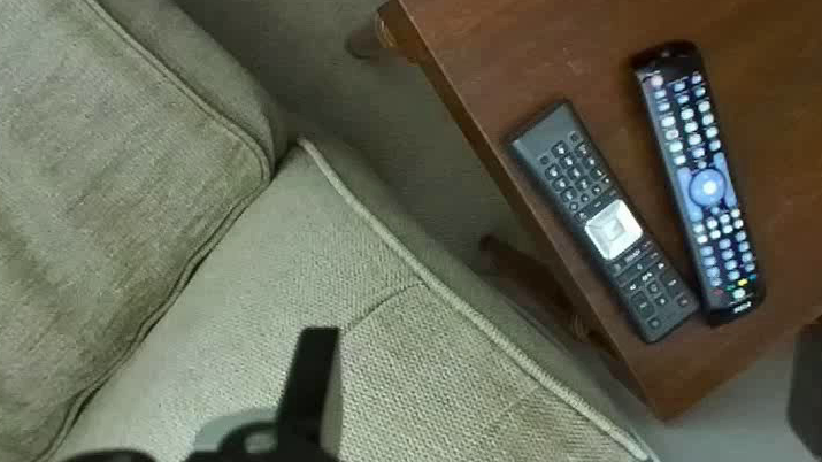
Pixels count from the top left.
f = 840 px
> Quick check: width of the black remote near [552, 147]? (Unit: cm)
4.2 cm or so.
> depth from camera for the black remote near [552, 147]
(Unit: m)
Close to 0.578 m.
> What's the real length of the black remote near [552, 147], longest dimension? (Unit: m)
I'd put the black remote near [552, 147] at 0.183 m.
